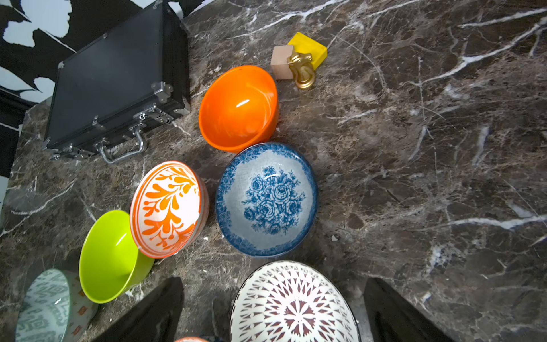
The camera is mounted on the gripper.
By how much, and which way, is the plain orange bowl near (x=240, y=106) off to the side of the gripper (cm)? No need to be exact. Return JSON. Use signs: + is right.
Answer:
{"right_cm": -5}
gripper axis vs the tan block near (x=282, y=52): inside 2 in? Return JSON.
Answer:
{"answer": false}
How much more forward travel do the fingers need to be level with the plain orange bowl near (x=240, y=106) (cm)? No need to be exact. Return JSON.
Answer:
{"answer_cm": 23}
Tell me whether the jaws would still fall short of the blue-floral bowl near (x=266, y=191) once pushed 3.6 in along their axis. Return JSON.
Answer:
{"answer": true}
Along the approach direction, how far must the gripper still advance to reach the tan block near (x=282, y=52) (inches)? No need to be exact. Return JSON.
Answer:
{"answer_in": 10}
